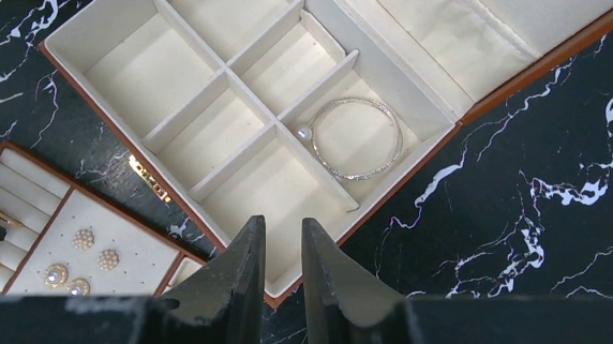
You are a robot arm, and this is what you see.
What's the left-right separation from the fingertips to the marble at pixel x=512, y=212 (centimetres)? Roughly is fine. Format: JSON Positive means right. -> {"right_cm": 18}
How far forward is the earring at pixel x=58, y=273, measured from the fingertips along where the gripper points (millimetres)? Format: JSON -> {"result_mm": 51}
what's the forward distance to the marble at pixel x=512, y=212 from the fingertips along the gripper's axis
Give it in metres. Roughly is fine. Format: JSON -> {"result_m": 0.11}
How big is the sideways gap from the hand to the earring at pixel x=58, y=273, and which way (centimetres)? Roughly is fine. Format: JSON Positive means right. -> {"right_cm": -16}
